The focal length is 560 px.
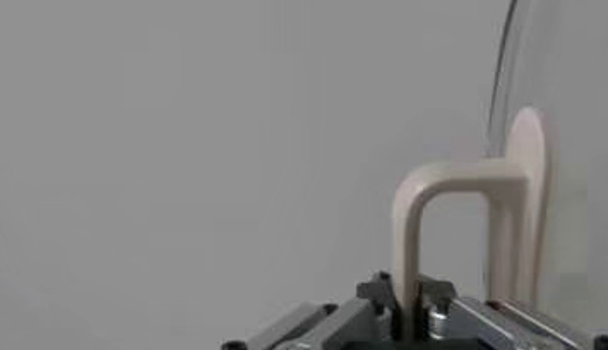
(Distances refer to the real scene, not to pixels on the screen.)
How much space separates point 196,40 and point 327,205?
7.96 inches

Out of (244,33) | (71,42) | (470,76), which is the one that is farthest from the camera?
(71,42)

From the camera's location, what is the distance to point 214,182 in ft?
1.865

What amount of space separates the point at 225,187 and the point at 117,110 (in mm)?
133

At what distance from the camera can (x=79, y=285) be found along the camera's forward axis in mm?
619

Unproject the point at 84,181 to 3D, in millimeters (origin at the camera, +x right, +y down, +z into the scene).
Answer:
(-219, 6, 599)

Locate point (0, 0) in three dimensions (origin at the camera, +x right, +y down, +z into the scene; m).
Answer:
(-0.300, -0.174, 0.592)

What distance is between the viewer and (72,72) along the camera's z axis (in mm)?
586

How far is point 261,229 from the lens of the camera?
56.4cm

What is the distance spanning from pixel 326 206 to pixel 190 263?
0.498ft

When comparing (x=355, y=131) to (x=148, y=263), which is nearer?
(x=355, y=131)

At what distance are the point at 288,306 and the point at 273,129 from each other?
0.175 m

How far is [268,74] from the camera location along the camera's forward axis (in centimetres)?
54.0

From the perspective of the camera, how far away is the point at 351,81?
0.520 m

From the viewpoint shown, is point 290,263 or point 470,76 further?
point 290,263

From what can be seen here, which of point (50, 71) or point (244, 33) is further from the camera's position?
point (50, 71)

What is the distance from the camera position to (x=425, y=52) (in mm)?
501

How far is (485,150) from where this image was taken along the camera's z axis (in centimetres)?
50.3

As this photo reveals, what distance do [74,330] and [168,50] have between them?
1.018 ft

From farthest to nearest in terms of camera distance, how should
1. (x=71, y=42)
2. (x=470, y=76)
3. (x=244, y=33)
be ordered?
(x=71, y=42) > (x=244, y=33) > (x=470, y=76)

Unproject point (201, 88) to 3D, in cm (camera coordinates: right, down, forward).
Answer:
(-9.8, -8.4, 55.8)

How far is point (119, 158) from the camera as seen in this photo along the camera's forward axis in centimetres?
58.8
